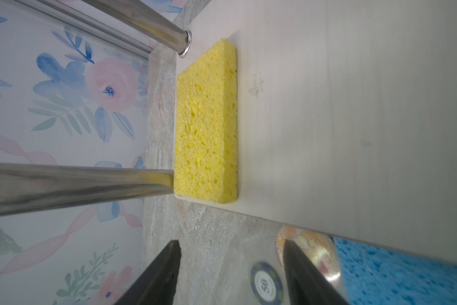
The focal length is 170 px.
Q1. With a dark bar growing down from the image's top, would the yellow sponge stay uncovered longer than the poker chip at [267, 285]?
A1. No

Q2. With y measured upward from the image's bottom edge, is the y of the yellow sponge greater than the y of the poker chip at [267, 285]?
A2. Yes

